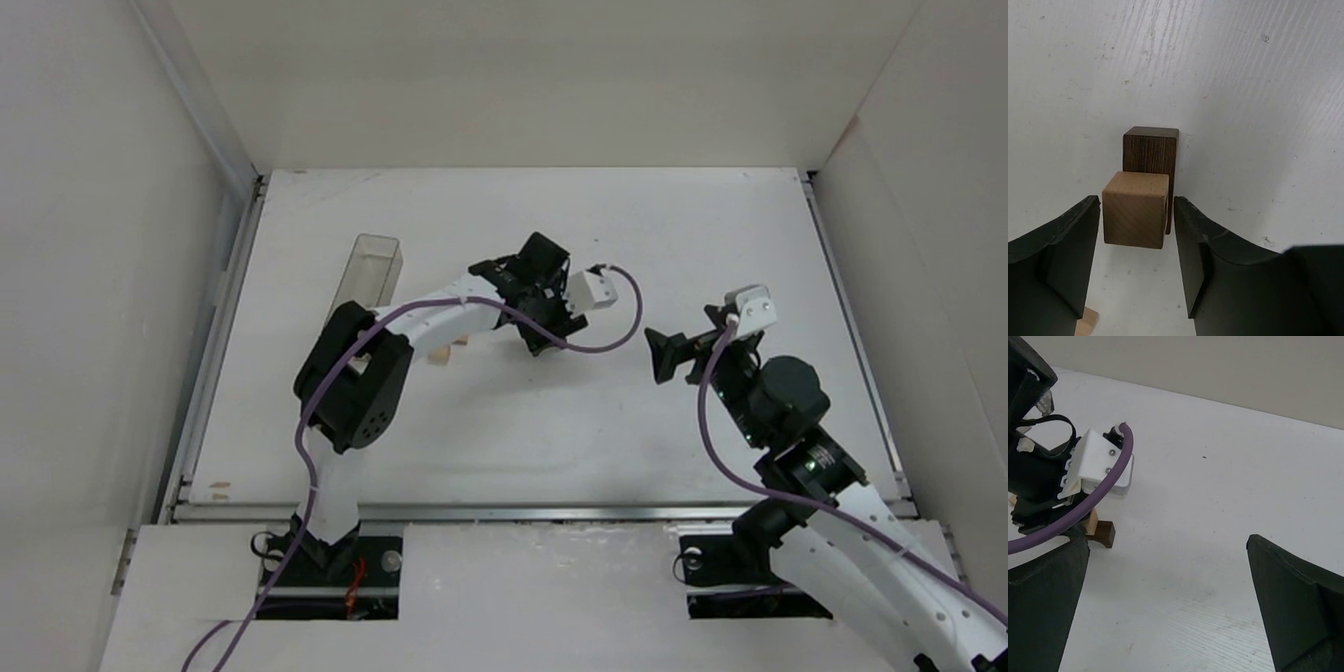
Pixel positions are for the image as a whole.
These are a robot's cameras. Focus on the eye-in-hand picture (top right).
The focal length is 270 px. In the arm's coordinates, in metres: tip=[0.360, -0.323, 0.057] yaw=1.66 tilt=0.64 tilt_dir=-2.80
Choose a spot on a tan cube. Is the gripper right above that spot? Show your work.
Tan cube: pixel (1135, 209)
Where the gripper would land: (1134, 201)
Offset right in the picture ≈ 0.006 m
Offset up in the picture ≈ 0.006 m, after correcting for the viewing angle (in raw pixels, the point is below the landing spot)
Picture right, in the arm's axes = (cos(yaw), sin(yaw)) = (cos(1.66), sin(1.66)) = (-0.089, 0.996)
Picture up, in the arm's axes = (-sin(yaw), cos(yaw)) = (-0.996, -0.089)
Move = offset right * picture right + offset up * picture up = 0.006 * (-0.089, 0.996) + 0.006 * (-0.996, -0.089) = (-0.007, 0.005) m
New position = tip + move = (0.360, -0.323) + (-0.007, 0.005) = (0.353, -0.318) m
Distance to move = sqrt((-0.007)^2 + 0.005^2) = 0.009 m
Lined up (within 0.02 m)? 0.009 < 0.02, so yes
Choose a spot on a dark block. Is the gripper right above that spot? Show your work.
Dark block: pixel (1150, 149)
Where the gripper would land: (1134, 201)
Offset right in the picture ≈ 0.008 m
Offset up in the picture ≈ 0.028 m
Picture right, in the arm's axes = (cos(yaw), sin(yaw)) = (cos(1.66), sin(1.66)) = (-0.089, 0.996)
Picture up, in the arm's axes = (-sin(yaw), cos(yaw)) = (-0.996, -0.089)
Move = offset right * picture right + offset up * picture up = 0.008 * (-0.089, 0.996) + 0.028 * (-0.996, -0.089) = (-0.029, 0.005) m
New position = tip + move = (0.360, -0.323) + (-0.029, 0.005) = (0.331, -0.318) m
Distance to move = sqrt((-0.029)^2 + 0.005^2) = 0.029 m
Lined up (within 0.02 m)? 0.029 >= 0.02, so no
